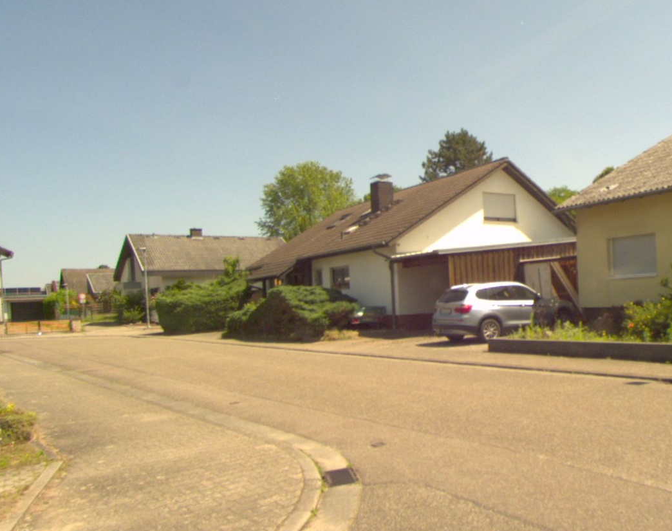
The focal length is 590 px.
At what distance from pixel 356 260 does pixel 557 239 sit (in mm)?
9293

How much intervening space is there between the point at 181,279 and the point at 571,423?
4210 cm

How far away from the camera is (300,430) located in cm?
780

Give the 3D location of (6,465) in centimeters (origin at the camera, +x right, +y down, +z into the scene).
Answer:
(-325, 209, 683)

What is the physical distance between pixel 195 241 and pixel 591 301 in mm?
40266

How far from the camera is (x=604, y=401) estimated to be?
24.4 feet

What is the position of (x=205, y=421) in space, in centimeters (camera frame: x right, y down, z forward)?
(-176, 231, 907)

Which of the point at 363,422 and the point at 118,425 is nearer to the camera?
the point at 363,422

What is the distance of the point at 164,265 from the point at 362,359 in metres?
34.4

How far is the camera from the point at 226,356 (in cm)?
1850

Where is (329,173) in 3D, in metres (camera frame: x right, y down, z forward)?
(0.35, -11.84, 79.06)

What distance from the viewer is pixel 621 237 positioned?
15894 mm

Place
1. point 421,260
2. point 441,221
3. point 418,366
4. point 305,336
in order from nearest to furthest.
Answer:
1. point 418,366
2. point 421,260
3. point 305,336
4. point 441,221

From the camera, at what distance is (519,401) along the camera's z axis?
795cm

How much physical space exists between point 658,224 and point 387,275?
10.7 m

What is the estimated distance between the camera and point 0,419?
26.1 feet

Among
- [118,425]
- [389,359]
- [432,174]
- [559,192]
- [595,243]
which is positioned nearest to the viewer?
[118,425]

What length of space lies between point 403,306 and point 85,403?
41.7ft

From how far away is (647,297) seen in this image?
49.4 feet

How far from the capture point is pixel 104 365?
18325mm

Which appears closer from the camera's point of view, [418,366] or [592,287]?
[418,366]

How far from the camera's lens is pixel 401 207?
27.1 m

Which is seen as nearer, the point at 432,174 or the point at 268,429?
the point at 268,429
